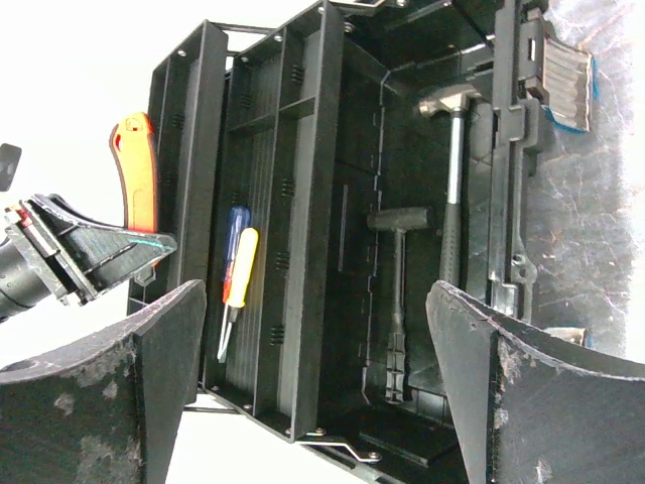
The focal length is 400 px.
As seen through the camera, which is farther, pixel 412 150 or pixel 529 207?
pixel 412 150

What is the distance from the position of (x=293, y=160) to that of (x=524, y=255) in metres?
0.217

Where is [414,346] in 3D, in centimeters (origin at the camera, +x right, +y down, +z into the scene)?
(9.7, 10.6, 40.6)

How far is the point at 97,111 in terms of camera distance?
2.400 ft

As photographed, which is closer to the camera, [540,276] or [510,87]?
[510,87]

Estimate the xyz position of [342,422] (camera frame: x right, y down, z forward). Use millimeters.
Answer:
(21, 177, 387)

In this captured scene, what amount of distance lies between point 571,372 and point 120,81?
2.889 feet

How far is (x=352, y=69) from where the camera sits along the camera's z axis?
1.427 ft

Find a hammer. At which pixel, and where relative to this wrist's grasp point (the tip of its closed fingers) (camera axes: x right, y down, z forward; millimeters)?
[455, 170], offset (132, -88, 232)

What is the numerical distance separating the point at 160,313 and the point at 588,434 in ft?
0.330

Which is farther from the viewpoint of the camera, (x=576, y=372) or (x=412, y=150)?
(x=412, y=150)

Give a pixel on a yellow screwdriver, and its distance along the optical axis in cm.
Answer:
(240, 272), 40.4 cm

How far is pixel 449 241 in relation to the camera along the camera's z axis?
0.377 metres

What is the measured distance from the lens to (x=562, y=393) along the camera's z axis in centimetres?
6.8

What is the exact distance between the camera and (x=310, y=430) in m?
0.320

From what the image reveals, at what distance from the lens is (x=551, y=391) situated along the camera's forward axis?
71mm

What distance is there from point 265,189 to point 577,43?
0.309 m

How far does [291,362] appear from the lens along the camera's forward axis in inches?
13.75

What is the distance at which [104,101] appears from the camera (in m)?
0.740
